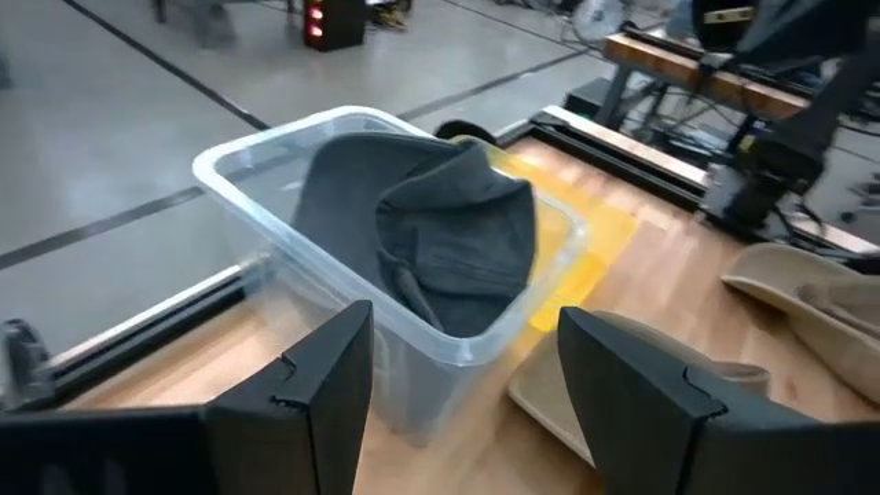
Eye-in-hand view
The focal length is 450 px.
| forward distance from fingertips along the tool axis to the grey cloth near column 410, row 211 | 27.4cm. |
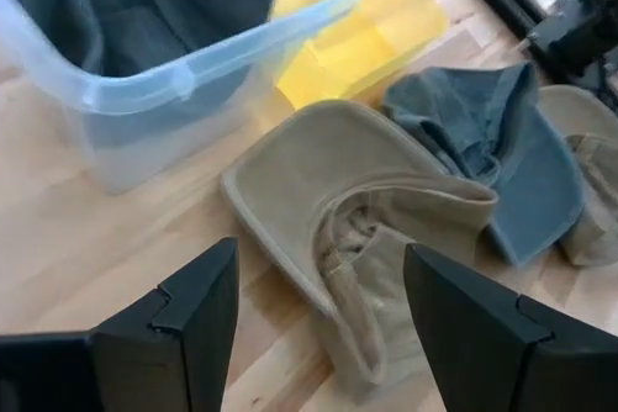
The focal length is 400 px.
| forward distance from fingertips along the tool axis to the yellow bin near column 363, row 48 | 38.5cm. |
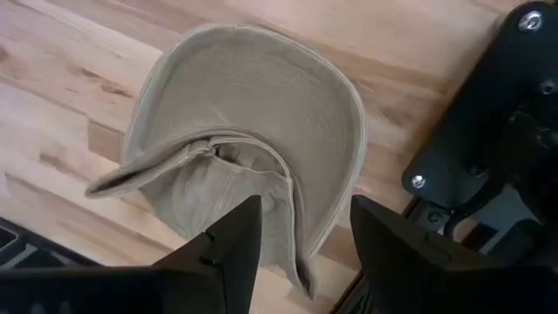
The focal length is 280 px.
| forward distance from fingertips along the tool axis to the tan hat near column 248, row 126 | 11.9cm. |
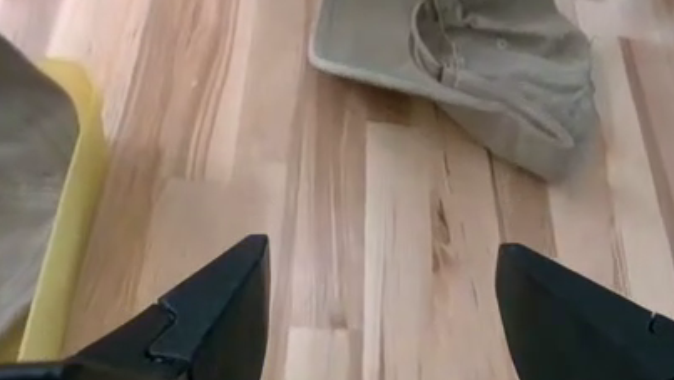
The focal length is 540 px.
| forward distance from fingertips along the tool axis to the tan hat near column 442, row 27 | 35.0cm. |
